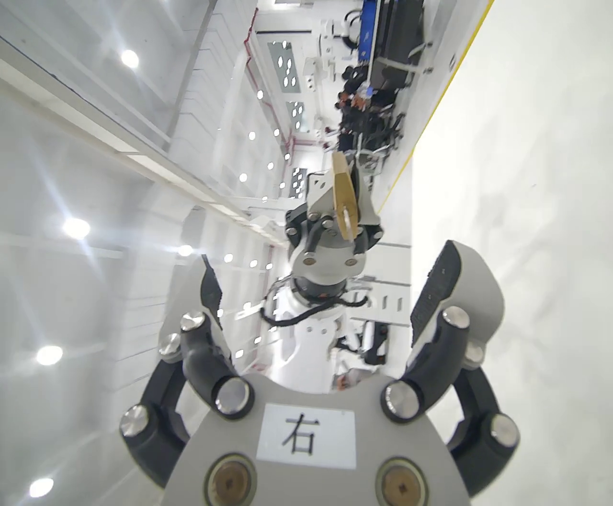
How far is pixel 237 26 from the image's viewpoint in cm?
412.5

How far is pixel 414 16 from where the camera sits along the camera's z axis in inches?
84.68

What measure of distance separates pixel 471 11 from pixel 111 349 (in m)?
5.207

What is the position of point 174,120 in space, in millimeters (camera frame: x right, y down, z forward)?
(-2063, -1890, 3581)

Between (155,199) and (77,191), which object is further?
(155,199)

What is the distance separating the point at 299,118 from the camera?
5.943 meters

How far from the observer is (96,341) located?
9.108ft

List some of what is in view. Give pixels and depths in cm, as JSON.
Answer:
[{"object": "lock", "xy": [344, 194], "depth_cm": 14.4}]

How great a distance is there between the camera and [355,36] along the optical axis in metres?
3.031

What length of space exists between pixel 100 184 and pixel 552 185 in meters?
3.936

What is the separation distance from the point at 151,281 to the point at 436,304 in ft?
13.402

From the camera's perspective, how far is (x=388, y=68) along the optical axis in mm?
3140

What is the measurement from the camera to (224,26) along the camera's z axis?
3.886 metres

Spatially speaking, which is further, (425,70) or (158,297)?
(158,297)

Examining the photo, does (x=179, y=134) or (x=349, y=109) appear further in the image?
(x=349, y=109)

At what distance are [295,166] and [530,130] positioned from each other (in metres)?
6.273

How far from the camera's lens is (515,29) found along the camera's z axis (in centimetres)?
21.4

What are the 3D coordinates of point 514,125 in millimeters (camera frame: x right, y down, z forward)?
(219, -117, 224)
